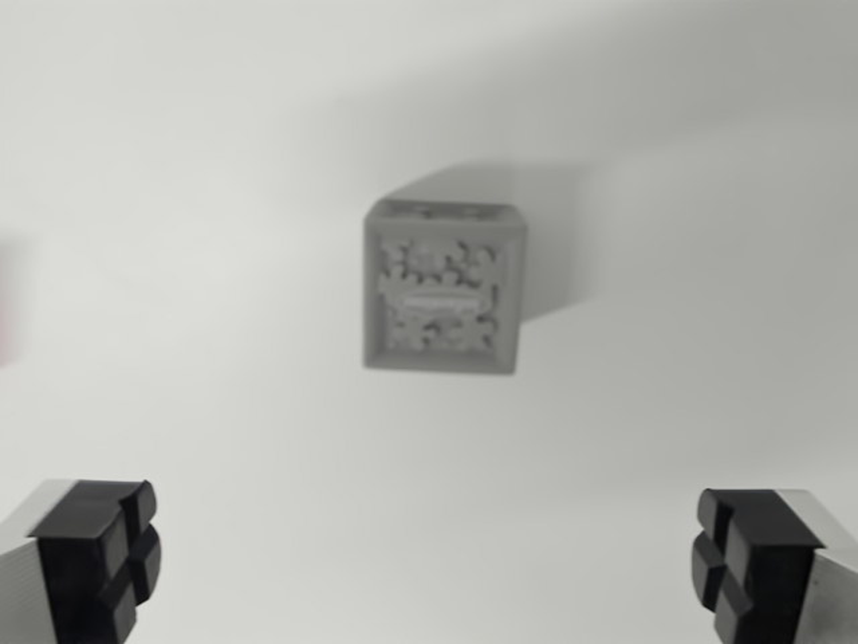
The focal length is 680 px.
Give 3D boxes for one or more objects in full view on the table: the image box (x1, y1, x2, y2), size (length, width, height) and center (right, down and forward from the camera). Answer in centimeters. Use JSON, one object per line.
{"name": "gray cube", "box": [365, 200, 527, 373], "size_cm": [5.4, 5.3, 5.1], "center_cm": [0.6, -1.6, 25.7]}

